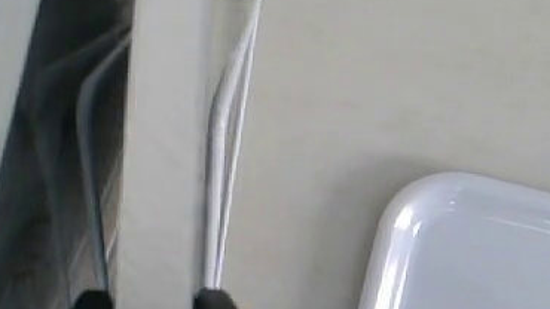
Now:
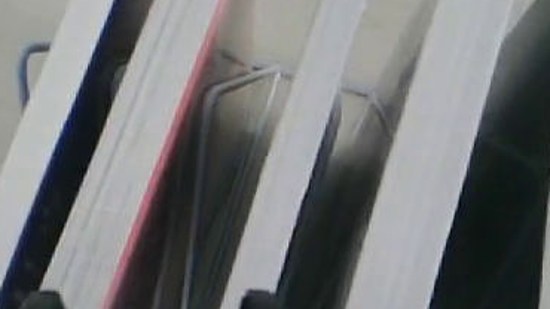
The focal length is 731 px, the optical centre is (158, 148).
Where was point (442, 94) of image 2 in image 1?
out of view
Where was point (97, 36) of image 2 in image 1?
out of view
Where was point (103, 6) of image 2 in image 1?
out of view
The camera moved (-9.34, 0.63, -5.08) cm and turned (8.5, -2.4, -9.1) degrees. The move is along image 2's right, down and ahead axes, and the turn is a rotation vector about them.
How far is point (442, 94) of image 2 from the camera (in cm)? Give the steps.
Same point in image 1: out of view, so can't triangulate
Estimated depth ≈ 18.2 cm
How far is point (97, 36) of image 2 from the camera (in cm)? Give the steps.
Same point in image 1: out of view, so can't triangulate
Estimated depth ≈ 20.5 cm
